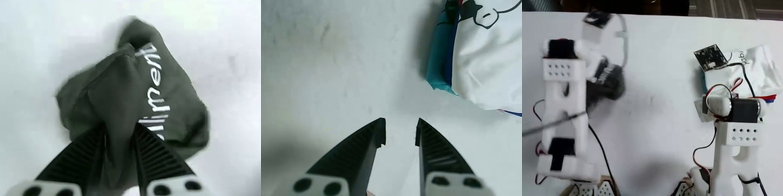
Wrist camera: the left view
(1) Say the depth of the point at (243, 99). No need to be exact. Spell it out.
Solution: twenty-six centimetres
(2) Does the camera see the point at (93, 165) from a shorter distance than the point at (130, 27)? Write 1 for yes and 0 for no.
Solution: 1
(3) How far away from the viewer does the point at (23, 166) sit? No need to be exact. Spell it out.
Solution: thirty-one centimetres
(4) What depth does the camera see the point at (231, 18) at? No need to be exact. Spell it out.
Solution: twenty-five centimetres
